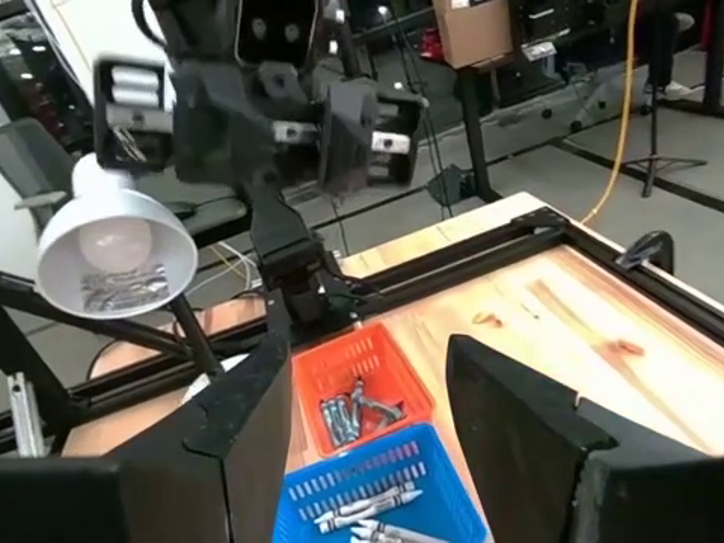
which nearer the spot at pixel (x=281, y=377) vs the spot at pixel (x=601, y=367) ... spot at pixel (x=281, y=377)
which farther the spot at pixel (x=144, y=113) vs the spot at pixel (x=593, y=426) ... spot at pixel (x=144, y=113)
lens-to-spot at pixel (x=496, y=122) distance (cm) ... 363
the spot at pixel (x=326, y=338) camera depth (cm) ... 63
